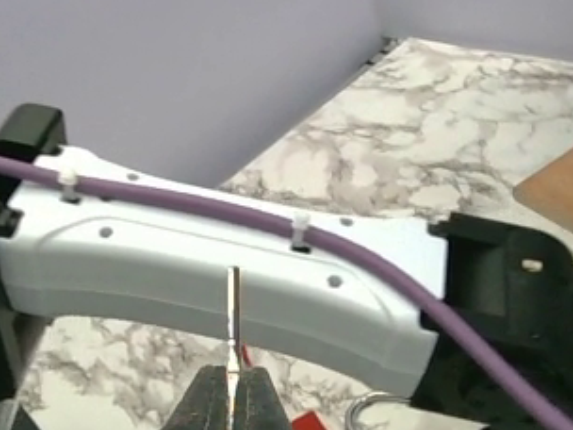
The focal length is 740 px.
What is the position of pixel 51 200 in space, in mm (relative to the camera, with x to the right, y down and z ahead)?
(-97, -6, 304)

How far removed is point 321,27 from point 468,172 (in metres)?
0.355

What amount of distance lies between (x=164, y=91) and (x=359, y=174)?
0.260m

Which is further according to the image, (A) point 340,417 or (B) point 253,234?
(A) point 340,417

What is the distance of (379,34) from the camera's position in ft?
3.698

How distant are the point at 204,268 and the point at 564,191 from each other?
0.519m

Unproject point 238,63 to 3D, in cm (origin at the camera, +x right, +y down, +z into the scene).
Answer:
(-6.3, -19.4, 97.8)

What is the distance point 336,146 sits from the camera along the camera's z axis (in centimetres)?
92.3

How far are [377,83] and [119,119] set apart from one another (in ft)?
1.131

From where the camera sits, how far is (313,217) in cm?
31.2

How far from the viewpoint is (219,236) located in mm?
299

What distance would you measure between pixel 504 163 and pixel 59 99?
0.490m

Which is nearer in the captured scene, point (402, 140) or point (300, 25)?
point (402, 140)

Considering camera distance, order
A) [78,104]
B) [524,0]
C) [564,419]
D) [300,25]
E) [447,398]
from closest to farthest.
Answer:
[564,419], [447,398], [78,104], [524,0], [300,25]

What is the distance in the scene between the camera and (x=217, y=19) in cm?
93.9

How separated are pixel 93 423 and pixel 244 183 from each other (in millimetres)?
357

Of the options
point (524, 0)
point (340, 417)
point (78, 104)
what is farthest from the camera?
point (524, 0)

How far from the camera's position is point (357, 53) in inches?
43.61

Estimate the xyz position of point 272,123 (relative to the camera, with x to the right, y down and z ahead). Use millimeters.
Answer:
(-20, -124, 1041)

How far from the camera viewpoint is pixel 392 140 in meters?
0.893

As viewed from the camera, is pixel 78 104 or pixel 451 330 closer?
pixel 451 330

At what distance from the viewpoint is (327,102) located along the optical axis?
1.011 metres

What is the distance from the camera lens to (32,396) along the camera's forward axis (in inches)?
29.80
